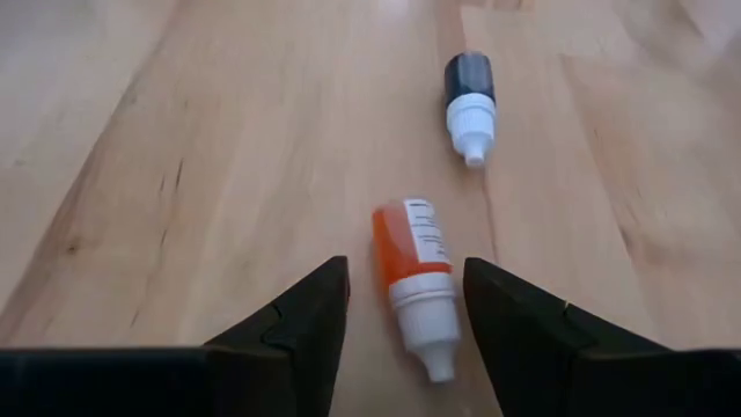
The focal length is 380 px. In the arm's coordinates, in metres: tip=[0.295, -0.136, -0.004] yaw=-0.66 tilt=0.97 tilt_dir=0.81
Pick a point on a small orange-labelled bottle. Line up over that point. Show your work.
Small orange-labelled bottle: at (408, 236)
Going straight down, the gripper lands at: (408, 277)
Error right in the image ≈ -0.002 m
Error up in the image ≈ 0.006 m
Image right, in the arm's axes = (cos(yaw), sin(yaw)) = (cos(-0.66), sin(-0.66)) = (0.790, -0.613)
Image up, in the arm's axes = (-sin(yaw), cos(yaw)) = (0.613, 0.790)
Move = error right × image right + error up × image up = -0.002 × (0.790, -0.613) + 0.006 × (0.613, 0.790) = (0.002, 0.006) m
Goal = tip + move = (0.295, -0.136) + (0.002, 0.006) = (0.297, -0.130) m
Length of the move = √(0.002² + 0.006²) = 0.006 m
Lined up already (within 0.02 m)? 0.006 < 0.02, so yes
